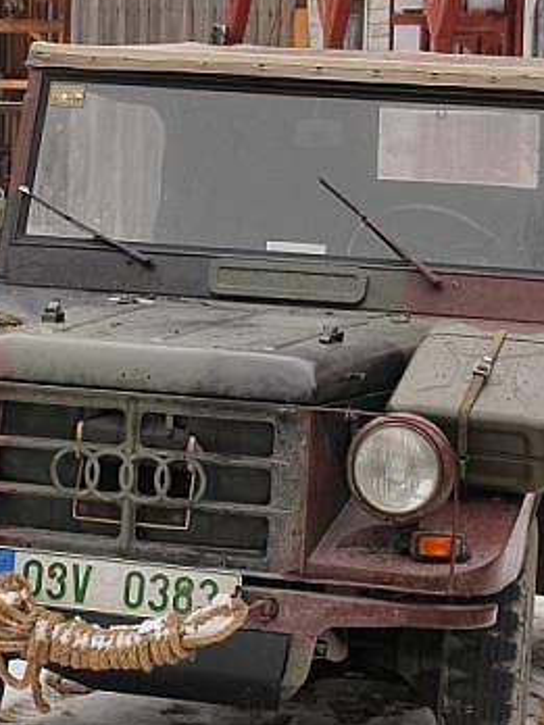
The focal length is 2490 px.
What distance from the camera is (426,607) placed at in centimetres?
563

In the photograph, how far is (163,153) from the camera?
6.92 m

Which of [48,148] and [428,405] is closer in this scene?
[428,405]

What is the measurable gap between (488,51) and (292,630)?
513 inches

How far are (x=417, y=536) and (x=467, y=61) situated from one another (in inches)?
70.9

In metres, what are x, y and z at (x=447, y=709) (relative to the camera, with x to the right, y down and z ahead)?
(0.41, 0.82, 5.93)

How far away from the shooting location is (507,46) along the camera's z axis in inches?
706

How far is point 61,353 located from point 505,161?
1518mm

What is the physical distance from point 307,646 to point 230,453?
0.48 meters

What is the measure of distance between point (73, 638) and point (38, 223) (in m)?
1.60

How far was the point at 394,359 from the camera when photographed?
6196 mm

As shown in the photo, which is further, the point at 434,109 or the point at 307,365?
the point at 434,109

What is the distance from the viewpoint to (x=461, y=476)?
582cm

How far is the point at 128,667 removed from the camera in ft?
18.7

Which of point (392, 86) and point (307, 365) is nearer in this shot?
point (307, 365)

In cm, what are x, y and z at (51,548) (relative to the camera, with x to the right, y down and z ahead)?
(-52, 44, 589)

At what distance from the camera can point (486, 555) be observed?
5693 millimetres

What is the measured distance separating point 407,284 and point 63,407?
3.86 ft

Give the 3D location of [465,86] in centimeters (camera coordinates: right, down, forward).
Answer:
(53, -75, 679)

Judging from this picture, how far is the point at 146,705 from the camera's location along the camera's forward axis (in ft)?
23.3

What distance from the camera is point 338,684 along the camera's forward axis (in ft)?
24.4
